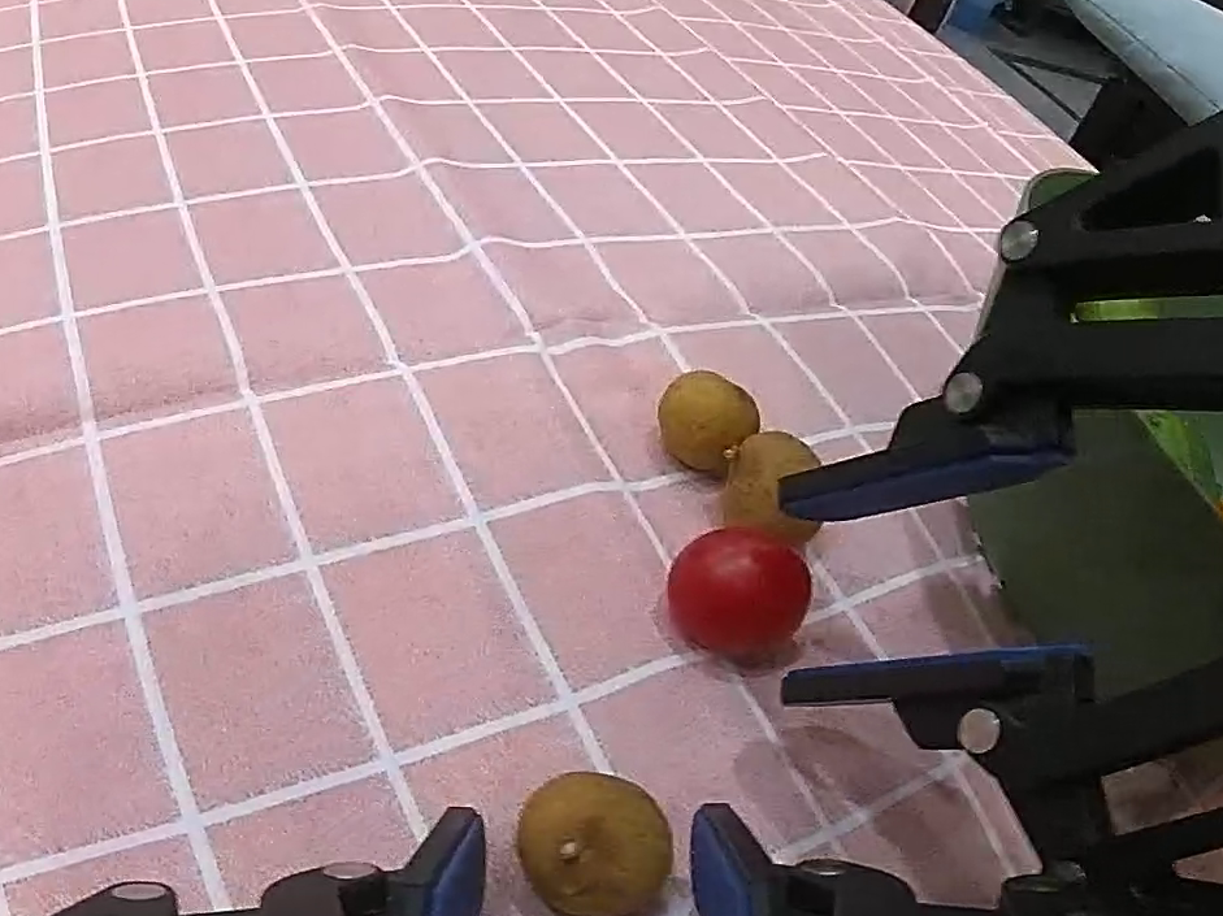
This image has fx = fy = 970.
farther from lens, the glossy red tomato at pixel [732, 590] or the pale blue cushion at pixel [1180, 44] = The pale blue cushion.
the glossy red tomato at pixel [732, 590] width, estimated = 0.030 metres.
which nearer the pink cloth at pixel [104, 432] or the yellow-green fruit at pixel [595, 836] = The yellow-green fruit.
